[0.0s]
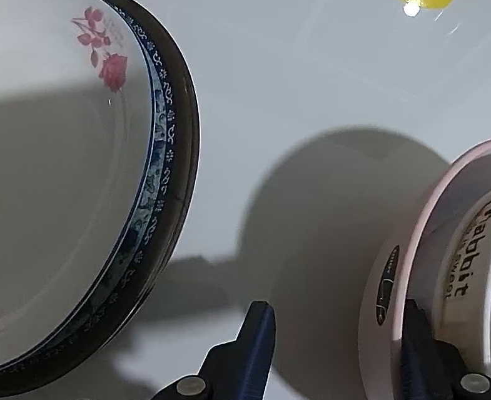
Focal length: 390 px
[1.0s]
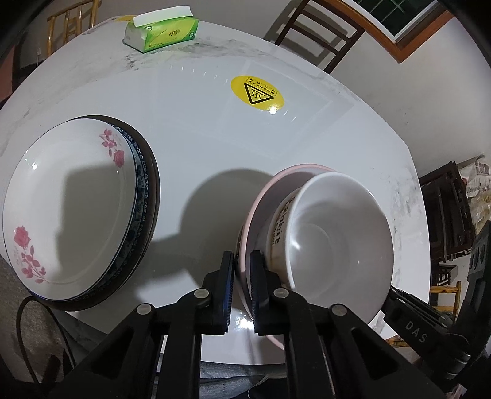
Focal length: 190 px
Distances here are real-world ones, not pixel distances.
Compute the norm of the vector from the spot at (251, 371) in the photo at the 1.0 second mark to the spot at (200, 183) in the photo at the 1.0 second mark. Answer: About 0.227 m
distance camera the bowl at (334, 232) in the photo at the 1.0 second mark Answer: About 0.162 m
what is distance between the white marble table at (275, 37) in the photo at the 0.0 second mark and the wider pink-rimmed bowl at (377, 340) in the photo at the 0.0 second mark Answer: About 0.174 m
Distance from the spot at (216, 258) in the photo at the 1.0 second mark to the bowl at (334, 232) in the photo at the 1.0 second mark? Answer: About 0.115 m
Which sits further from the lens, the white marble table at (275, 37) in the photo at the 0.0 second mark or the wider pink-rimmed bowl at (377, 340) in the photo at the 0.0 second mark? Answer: The white marble table
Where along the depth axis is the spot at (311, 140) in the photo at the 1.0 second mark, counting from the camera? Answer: About 0.280 m
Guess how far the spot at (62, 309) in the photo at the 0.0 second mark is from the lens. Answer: About 0.117 m
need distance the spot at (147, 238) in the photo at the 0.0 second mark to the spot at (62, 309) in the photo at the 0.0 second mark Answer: About 0.042 m
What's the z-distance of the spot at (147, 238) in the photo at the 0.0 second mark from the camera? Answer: About 0.142 m
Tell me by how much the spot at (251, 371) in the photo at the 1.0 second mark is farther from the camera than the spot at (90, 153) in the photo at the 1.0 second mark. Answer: About 0.022 m
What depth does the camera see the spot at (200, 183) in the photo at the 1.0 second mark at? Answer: About 0.193 m
